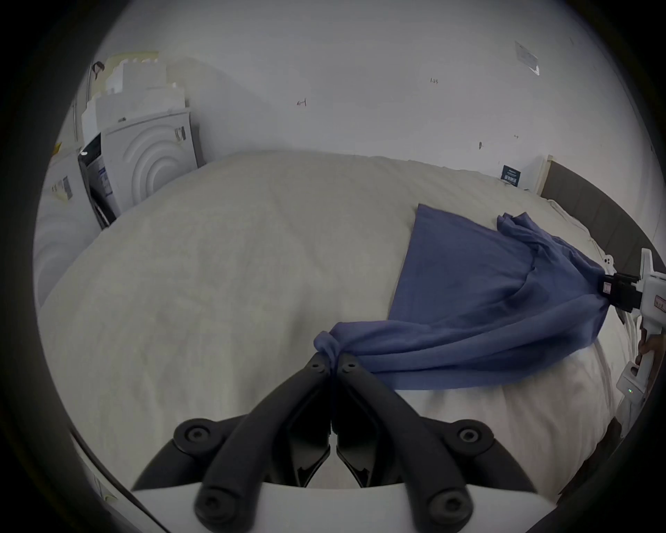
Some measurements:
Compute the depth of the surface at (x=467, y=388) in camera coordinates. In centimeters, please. Close to 12 centimeters.
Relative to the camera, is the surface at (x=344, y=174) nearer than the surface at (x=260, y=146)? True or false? True
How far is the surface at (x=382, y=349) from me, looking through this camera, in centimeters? 14 centimeters.
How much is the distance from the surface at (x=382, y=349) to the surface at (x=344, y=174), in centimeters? They're about 46 centimeters apart.
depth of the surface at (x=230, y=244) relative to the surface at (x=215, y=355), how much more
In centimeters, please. 11 centimeters more distance.
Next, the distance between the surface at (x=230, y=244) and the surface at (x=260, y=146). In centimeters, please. Around 92 centimeters, point to point.
